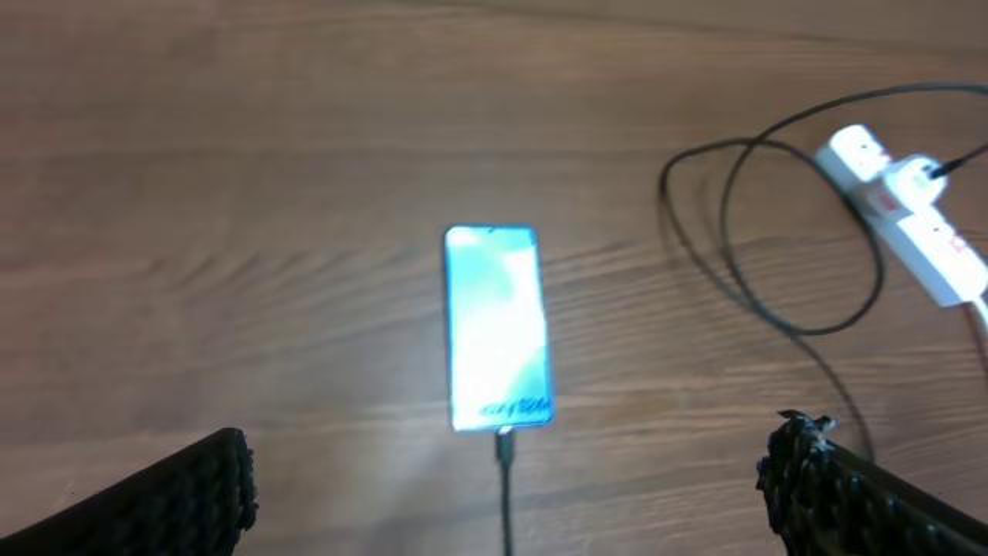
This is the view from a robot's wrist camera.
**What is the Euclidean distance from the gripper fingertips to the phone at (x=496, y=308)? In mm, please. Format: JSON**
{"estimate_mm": 295}

